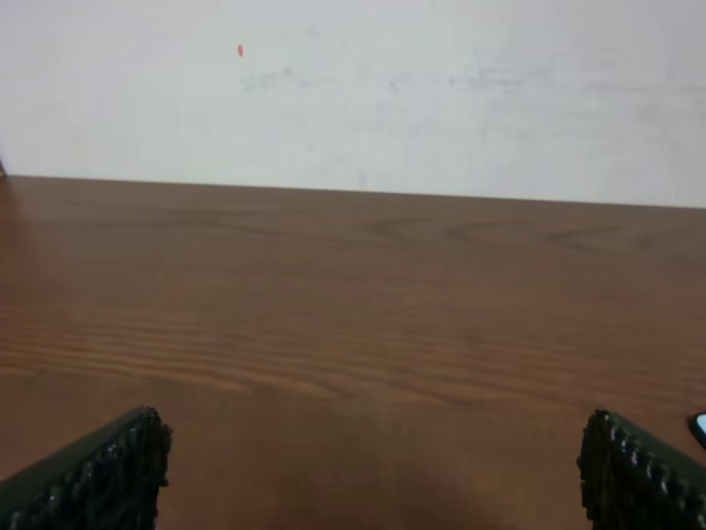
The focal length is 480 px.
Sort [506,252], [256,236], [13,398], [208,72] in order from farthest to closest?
[208,72] > [256,236] > [506,252] > [13,398]

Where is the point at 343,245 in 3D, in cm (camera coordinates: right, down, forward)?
(-0.9, -2.1, 50.4)

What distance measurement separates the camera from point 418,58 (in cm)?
53.3

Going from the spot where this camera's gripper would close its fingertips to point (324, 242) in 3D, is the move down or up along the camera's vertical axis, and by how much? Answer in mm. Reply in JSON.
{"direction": "up", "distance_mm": 58}

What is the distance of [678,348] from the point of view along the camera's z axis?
35.8 centimetres

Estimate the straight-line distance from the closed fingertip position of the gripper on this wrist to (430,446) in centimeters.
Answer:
21.1

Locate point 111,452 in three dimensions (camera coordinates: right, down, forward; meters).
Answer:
(-0.039, 0.030, 0.079)

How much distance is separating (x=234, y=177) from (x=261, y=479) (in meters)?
0.445

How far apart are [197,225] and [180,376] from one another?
240 mm

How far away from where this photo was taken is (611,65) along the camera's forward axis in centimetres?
50.9

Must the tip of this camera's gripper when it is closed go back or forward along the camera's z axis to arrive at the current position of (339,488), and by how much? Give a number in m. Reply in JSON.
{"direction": "forward", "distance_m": 0.171}

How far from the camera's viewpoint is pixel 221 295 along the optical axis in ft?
1.401

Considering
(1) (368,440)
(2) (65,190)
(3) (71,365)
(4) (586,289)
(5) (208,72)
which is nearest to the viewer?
(1) (368,440)

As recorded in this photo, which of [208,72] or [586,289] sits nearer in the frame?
[586,289]

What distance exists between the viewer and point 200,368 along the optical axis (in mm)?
349

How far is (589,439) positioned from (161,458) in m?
0.085

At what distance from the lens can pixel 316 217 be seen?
56.0cm

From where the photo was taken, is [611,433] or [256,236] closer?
[611,433]

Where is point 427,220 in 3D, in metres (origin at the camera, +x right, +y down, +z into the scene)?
(0.086, -0.052, 0.550)

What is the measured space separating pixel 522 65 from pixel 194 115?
15.52 inches

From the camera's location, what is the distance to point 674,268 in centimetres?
45.7

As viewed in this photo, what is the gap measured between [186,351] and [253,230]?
197 millimetres

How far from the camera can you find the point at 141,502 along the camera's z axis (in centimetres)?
8.8

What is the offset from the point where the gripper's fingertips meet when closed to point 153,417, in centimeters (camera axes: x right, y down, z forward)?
(-4.3, -0.4, -0.1)

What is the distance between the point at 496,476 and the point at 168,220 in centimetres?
44.3

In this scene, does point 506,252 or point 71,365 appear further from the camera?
point 506,252

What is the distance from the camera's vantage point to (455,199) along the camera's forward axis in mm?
598
